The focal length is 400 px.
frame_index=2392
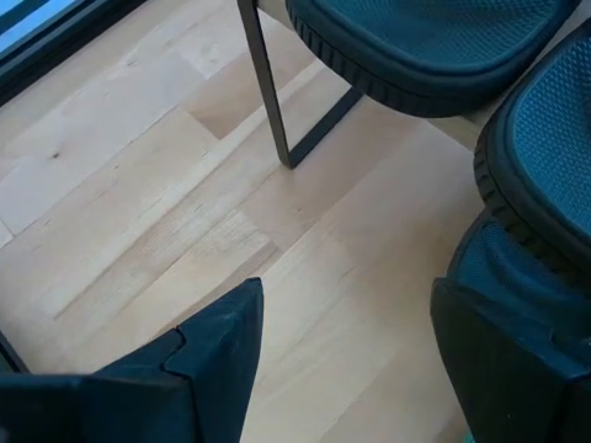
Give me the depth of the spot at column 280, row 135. 0.240 m
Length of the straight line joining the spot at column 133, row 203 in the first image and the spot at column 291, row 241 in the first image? 0.113 m
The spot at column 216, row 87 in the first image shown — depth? 0.301 m
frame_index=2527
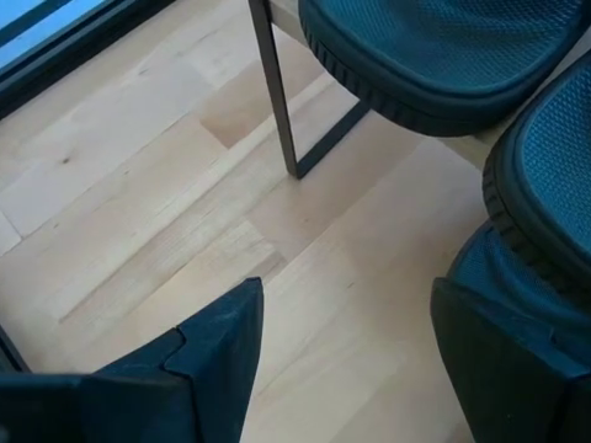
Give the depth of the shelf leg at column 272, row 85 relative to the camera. 0.191 m
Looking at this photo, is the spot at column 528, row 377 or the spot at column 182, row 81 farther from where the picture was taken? the spot at column 182, row 81
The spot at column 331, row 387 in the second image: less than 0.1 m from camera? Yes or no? no
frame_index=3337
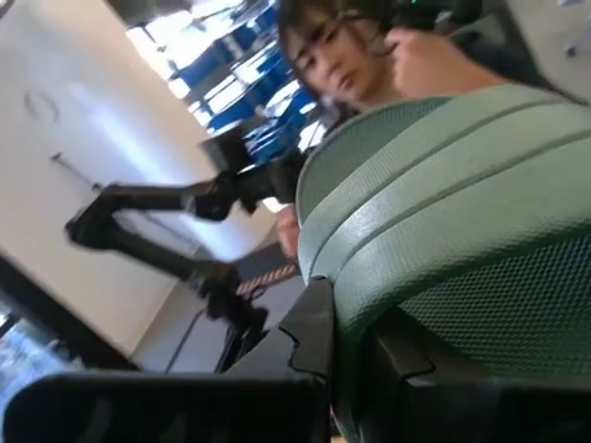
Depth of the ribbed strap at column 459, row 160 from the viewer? 0.092 m
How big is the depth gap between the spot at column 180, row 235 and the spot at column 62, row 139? 0.575 m
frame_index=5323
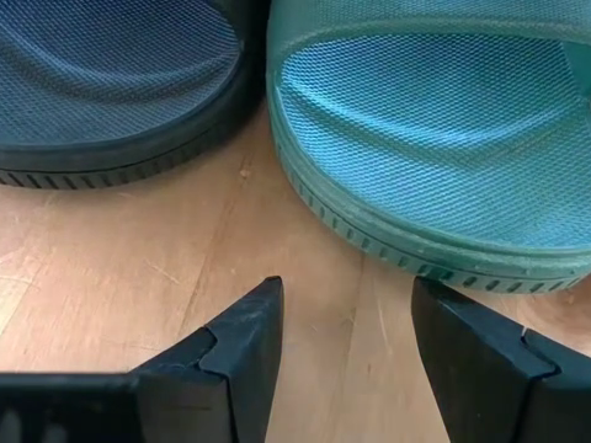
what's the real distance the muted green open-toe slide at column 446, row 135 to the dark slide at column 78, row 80 0.110 m
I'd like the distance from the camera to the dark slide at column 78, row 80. 0.123 m
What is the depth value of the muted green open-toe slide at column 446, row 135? 0.107 m
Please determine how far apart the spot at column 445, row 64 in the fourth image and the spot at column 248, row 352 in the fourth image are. 0.099 m
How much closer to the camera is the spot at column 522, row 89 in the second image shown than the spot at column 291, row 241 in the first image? 0.163 m
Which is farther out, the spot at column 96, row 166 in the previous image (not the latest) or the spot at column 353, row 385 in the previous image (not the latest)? the spot at column 96, row 166 in the previous image (not the latest)
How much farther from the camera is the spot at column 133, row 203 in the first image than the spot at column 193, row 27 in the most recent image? 0.145 m
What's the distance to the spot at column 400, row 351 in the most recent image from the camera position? 0.107 m
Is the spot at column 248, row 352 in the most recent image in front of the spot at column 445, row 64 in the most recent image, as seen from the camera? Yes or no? yes
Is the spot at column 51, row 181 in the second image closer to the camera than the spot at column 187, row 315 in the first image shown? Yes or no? no
